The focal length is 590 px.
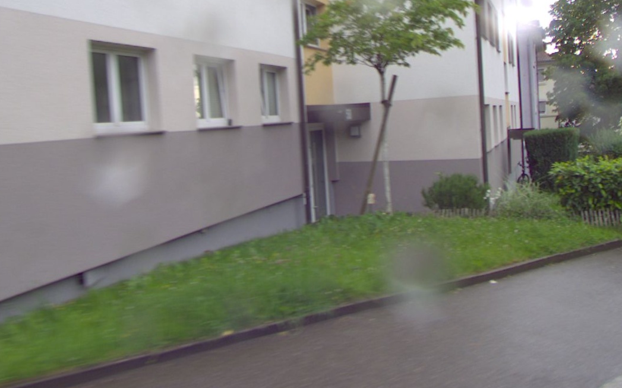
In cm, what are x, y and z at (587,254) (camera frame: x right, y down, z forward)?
(380, 79, 851)

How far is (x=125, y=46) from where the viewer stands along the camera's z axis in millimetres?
7262

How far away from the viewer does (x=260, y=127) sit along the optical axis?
10295mm

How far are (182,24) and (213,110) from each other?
5.60ft

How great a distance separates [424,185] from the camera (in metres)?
13.5

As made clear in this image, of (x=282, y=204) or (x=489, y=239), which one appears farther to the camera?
(x=282, y=204)

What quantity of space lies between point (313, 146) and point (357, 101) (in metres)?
1.48

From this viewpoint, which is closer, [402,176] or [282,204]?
[282,204]

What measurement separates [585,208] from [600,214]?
1.11m

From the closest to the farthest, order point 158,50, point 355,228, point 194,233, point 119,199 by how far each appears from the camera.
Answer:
1. point 119,199
2. point 158,50
3. point 355,228
4. point 194,233

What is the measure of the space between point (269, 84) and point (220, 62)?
1909 millimetres

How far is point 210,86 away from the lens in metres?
9.07

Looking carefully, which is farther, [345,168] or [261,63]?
[345,168]

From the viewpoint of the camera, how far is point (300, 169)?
12.0 metres

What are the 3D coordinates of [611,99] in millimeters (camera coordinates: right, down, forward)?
(19794, -6102, 39993)

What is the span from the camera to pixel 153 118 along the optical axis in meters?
7.75

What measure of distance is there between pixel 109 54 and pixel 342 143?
307 inches

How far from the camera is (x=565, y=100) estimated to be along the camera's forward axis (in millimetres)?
45665

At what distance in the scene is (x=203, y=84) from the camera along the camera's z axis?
8.96 metres

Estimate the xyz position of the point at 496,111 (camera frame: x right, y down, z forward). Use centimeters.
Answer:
(536, -232, 1740)

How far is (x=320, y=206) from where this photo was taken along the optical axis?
13.3m

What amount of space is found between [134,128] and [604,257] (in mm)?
6553

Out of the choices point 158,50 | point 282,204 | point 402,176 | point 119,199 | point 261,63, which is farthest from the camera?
point 402,176
